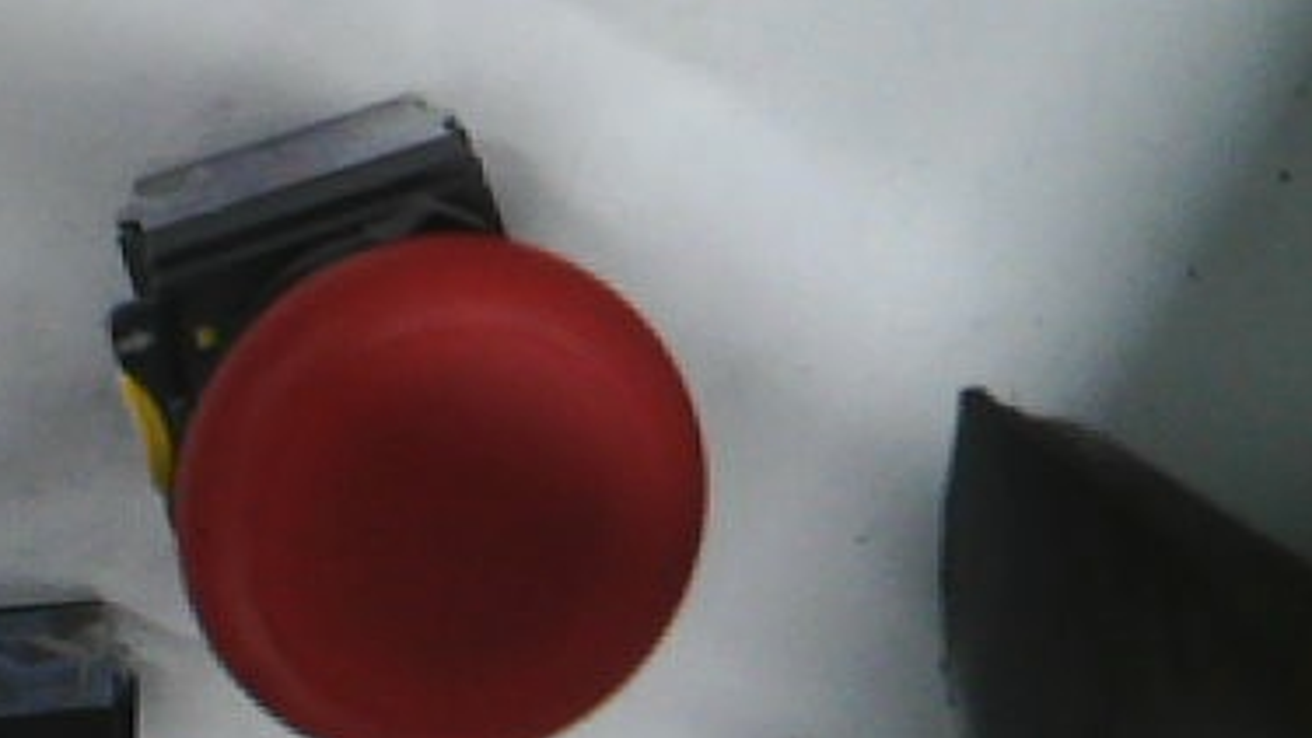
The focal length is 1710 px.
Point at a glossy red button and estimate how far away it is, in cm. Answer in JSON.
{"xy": [446, 463], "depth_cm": 11.9}
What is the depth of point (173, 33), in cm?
18.7
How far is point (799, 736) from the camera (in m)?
0.218
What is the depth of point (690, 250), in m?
0.204
